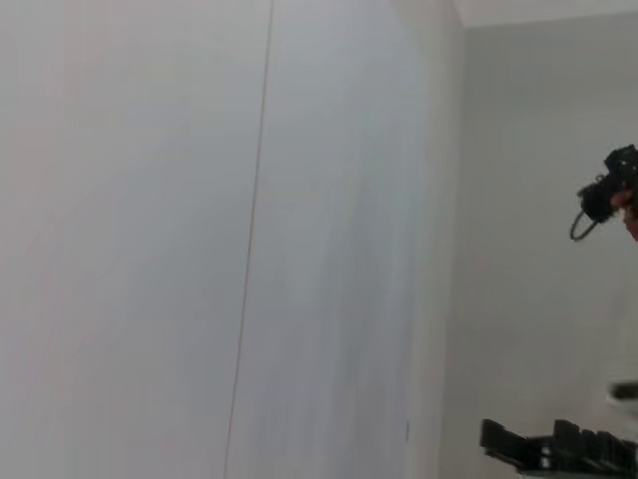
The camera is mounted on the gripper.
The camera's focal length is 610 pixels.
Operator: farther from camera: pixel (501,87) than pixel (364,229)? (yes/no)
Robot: yes
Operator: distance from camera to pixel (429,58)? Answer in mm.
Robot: 1318 millimetres
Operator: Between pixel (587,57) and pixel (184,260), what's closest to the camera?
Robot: pixel (184,260)
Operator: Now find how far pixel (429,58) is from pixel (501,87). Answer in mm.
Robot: 425 millimetres
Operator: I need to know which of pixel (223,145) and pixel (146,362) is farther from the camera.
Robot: pixel (223,145)
